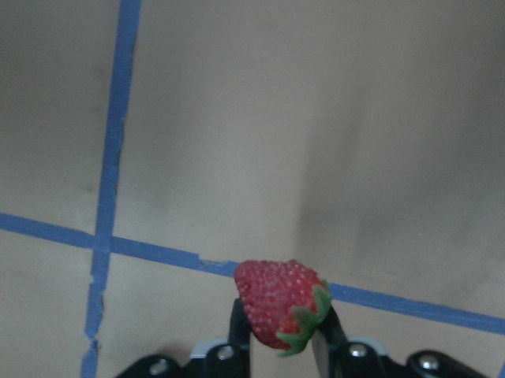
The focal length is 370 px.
### The strawberry width, in cm?
2.9 centimeters

